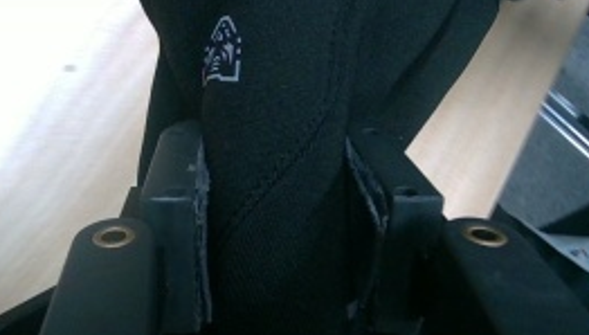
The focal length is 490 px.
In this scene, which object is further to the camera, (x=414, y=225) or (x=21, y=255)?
(x=21, y=255)

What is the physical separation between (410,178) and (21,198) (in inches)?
7.50

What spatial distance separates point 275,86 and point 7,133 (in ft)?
0.590

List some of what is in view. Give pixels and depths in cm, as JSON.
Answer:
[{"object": "black glove", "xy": [300, 70], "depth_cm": 9.6}]

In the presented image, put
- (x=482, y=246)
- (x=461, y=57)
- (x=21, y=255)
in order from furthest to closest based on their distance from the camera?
(x=21, y=255), (x=461, y=57), (x=482, y=246)

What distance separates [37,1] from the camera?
0.792 ft

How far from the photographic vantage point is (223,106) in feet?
0.315

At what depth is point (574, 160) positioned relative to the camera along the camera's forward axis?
1200mm

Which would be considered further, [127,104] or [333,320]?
[127,104]

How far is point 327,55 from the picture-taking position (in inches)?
3.84

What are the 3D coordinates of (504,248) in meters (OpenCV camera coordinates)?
(0.031, 0.012, 0.077)

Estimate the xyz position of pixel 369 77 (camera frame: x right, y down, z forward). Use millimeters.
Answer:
(16, -20, 111)

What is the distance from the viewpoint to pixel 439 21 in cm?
11.6

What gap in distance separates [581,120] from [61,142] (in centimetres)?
128.6

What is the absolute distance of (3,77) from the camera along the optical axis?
0.736 feet

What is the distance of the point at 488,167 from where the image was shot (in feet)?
1.030

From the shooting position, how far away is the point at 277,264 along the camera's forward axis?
95 mm
